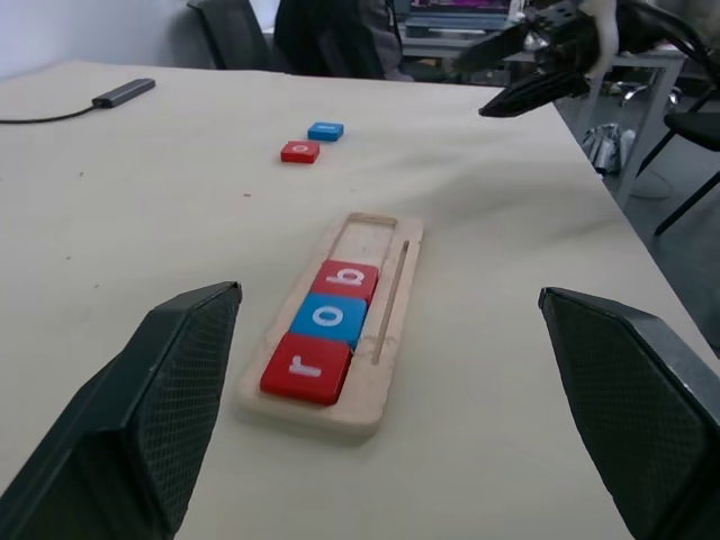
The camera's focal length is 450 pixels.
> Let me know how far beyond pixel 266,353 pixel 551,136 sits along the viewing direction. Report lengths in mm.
292
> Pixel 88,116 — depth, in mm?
542
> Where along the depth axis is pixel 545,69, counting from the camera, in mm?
349
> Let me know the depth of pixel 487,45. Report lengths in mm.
372
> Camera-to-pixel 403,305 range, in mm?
243
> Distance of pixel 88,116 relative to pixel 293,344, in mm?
506
